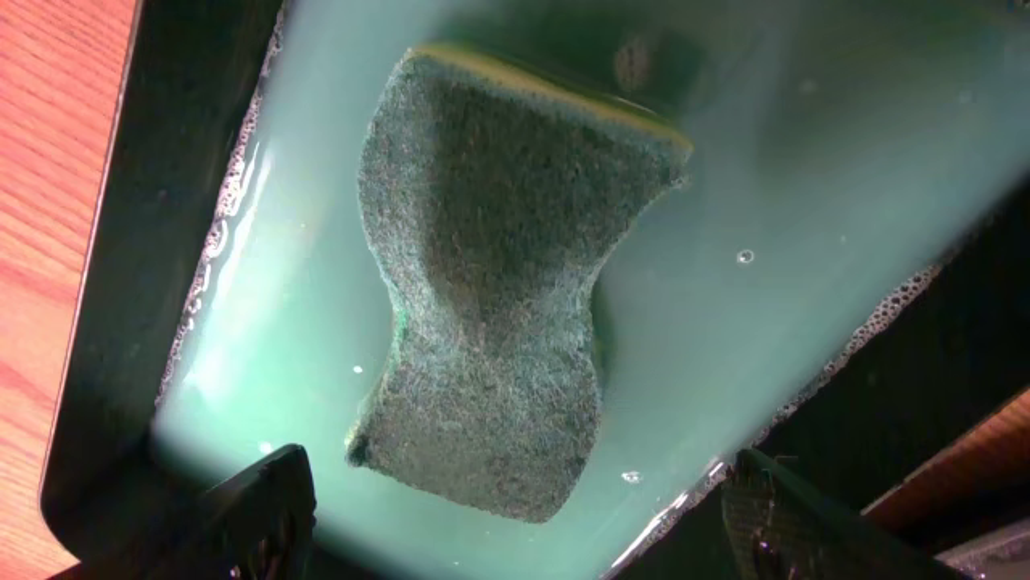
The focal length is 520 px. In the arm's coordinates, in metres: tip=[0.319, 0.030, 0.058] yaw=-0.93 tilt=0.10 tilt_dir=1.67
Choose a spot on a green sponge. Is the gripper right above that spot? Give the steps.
Green sponge: pixel (491, 282)
Going straight down, the gripper lands at: (531, 336)
Gap right in the image ≈ -0.010 m
Gap up in the image ≈ 0.017 m
Image right, in the arm's axes = (cos(yaw), sin(yaw)) = (cos(-0.93), sin(-0.93)) = (0.598, -0.802)
Image up, in the arm's axes = (-sin(yaw), cos(yaw)) = (0.802, 0.598)
Move = gap right × image right + gap up × image up = -0.010 × (0.598, -0.802) + 0.017 × (0.802, 0.598) = (0.008, 0.018) m
Target = tip + move = (0.319, 0.030) + (0.008, 0.018) = (0.327, 0.048) m
Length of the move = √(0.008² + 0.018²) = 0.01970 m
Lined up (within 0.02 m)? 0.01970 < 0.02, so yes
